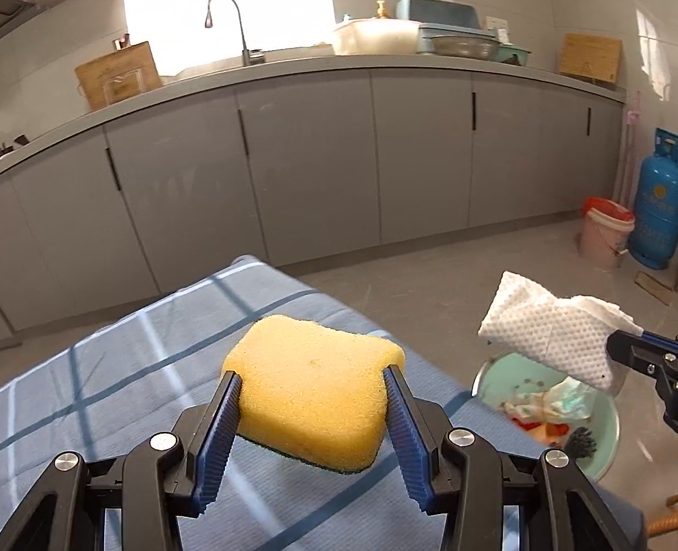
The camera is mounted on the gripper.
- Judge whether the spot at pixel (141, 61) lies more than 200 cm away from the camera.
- no
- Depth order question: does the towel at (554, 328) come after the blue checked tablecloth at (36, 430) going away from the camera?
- no
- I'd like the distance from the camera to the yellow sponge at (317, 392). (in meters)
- 0.111 m
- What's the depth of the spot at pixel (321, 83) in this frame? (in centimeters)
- 92.7 cm
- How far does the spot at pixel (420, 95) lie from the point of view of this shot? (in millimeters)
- 1025 mm
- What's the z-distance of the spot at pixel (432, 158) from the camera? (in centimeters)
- 116.4 cm
